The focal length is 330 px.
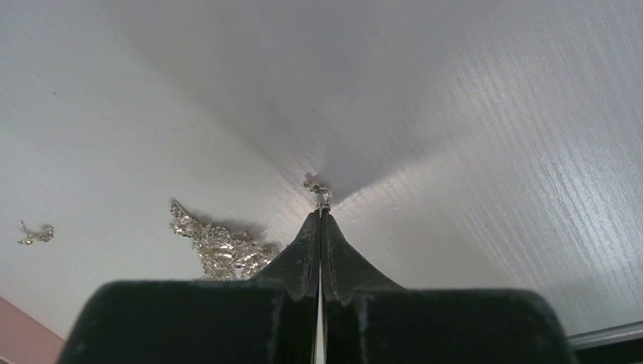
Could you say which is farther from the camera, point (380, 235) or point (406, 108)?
point (380, 235)

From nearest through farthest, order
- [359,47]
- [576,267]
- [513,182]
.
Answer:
1. [359,47]
2. [513,182]
3. [576,267]

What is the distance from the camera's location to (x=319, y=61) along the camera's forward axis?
0.118m

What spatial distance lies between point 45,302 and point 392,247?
273 millimetres

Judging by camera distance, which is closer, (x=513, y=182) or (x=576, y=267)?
(x=513, y=182)

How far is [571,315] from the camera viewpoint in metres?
0.176

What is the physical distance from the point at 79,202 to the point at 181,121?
0.304 ft

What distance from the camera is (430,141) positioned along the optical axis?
130 mm

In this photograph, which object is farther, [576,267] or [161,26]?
[576,267]

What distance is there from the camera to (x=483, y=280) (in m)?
0.170

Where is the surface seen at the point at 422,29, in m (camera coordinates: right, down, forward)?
(0.032, -0.050, 0.107)

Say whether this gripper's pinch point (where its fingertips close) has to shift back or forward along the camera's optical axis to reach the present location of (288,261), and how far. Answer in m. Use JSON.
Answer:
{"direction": "back", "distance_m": 0.060}

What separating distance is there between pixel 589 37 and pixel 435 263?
0.113 metres

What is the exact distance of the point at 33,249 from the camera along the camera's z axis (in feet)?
0.698

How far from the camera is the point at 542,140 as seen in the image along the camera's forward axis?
0.404 ft

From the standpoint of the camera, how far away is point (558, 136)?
0.397ft

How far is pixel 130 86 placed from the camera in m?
0.134

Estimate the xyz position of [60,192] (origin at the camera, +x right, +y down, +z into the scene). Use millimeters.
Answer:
(-145, 5, 177)

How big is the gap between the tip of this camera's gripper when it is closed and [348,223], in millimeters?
18

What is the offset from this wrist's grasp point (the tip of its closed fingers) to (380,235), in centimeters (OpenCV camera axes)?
(2.9, 0.9, 1.3)

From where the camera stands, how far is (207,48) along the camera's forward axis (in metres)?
0.121

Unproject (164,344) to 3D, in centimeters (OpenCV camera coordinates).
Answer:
(-1.4, 1.5, 2.9)

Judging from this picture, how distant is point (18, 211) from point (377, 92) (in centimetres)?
22.0

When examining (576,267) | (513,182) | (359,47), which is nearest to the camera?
(359,47)

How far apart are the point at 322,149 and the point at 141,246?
0.437ft

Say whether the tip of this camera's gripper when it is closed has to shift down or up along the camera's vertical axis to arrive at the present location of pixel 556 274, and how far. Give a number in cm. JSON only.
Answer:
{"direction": "down", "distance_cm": 2.9}

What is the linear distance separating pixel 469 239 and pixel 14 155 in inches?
9.17
